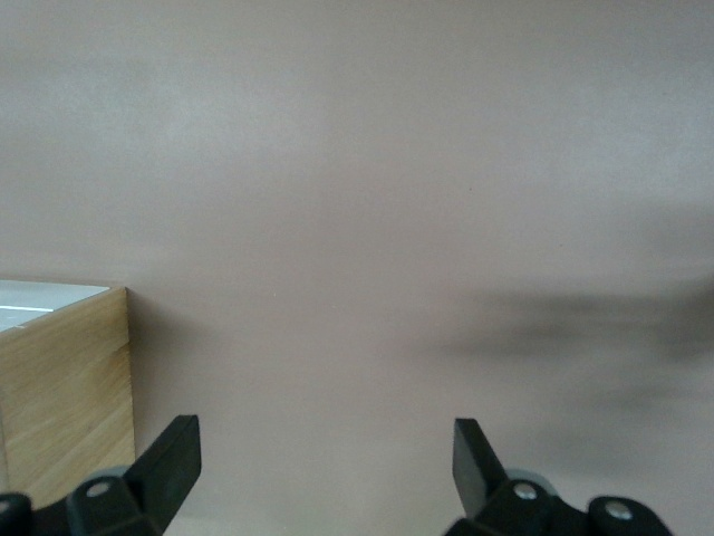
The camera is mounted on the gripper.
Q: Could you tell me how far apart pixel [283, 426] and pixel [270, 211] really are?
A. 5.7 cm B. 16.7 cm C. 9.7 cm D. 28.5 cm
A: D
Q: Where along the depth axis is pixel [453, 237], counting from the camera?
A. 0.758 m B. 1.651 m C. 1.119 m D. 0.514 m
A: D
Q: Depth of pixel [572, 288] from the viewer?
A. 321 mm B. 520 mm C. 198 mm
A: B
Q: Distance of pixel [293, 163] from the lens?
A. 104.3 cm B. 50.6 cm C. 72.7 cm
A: B
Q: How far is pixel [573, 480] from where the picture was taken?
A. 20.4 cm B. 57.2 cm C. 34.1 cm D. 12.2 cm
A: B
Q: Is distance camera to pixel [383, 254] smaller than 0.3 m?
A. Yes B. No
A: B
